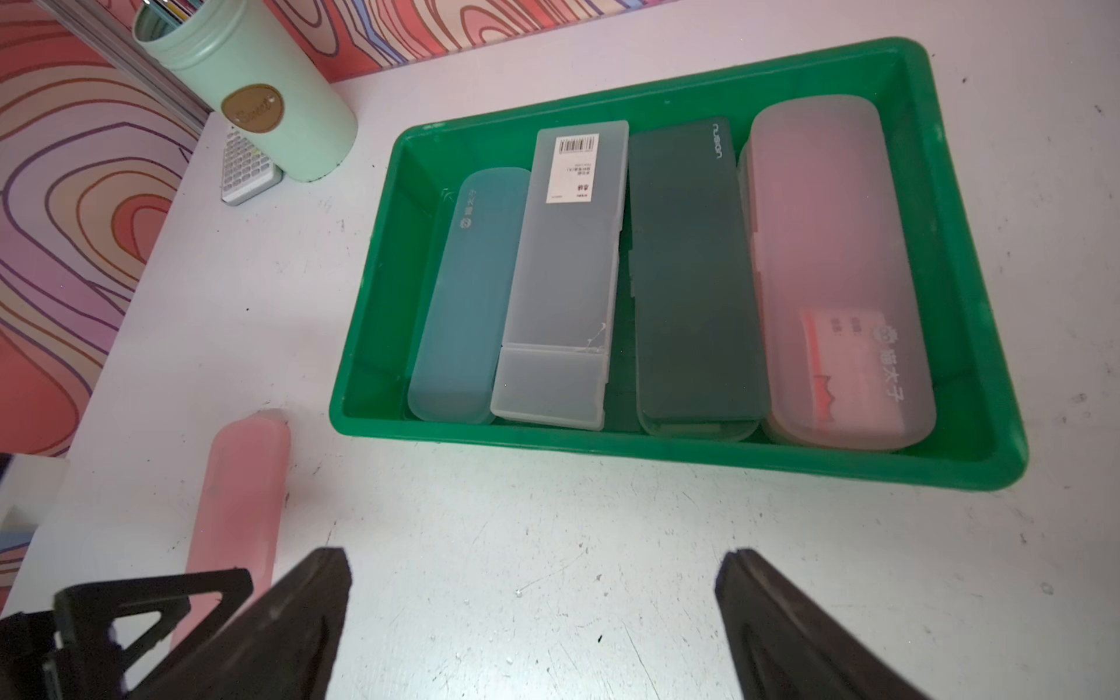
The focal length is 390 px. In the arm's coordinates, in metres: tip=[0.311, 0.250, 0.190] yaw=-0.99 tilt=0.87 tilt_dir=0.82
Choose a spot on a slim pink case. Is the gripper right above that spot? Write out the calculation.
Slim pink case: at (842, 326)
Spot straight below the gripper: (623, 536)
Offset right in the image ≈ 0.133 m
Offset up in the image ≈ 0.106 m
Image right, in the arm's axes = (cos(yaw), sin(yaw)) = (cos(-0.99), sin(-0.99)) = (0.549, -0.836)
Image up, in the arm's axes = (-sin(yaw), cos(yaw)) = (0.836, 0.549)
Move = offset right × image right + offset up × image up = 0.133 × (0.549, -0.836) + 0.106 × (0.836, 0.549) = (0.162, -0.053) m
Target = tip + move = (0.311, 0.250) + (0.162, -0.053) = (0.473, 0.197) m
Distance to move = √(0.162² + (-0.053)²) = 0.170 m
Lined up (within 0.02 m)? 0.170 ≥ 0.02, so no
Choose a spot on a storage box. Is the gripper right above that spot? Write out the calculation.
Storage box: at (974, 450)
Spot straight below the gripper: (623, 536)
Offset right in the image ≈ 0.169 m
Offset up in the image ≈ 0.039 m
Image right, in the arm's axes = (cos(yaw), sin(yaw)) = (cos(-0.99), sin(-0.99)) = (0.549, -0.836)
Image up, in the arm's axes = (-sin(yaw), cos(yaw)) = (0.836, 0.549)
Move = offset right × image right + offset up × image up = 0.169 × (0.549, -0.836) + 0.039 × (0.836, 0.549) = (0.125, -0.120) m
Target = tip + move = (0.311, 0.250) + (0.125, -0.120) = (0.436, 0.130) m
Distance to move = √(0.125² + (-0.120)²) = 0.173 m
Lined up (within 0.02 m)? 0.173 ≥ 0.02, so no
